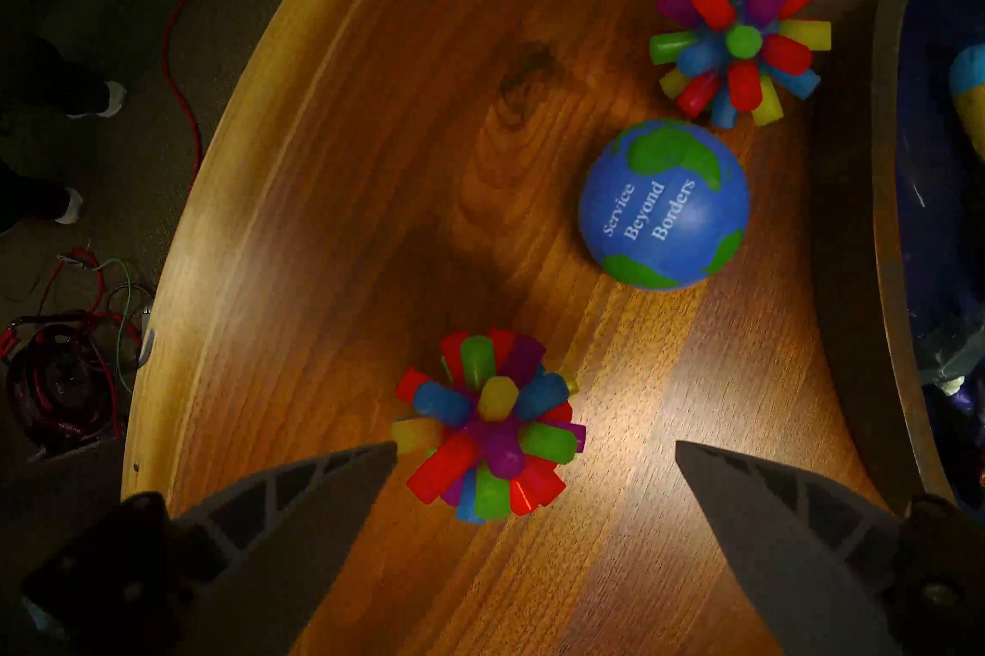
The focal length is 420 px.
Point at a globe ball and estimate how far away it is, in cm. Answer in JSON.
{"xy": [664, 207], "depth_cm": 13.2}
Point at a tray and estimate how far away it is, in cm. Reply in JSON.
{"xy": [883, 294], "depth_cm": 15.2}
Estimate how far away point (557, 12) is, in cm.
18.7
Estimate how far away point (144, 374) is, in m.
0.19
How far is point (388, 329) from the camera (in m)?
0.20
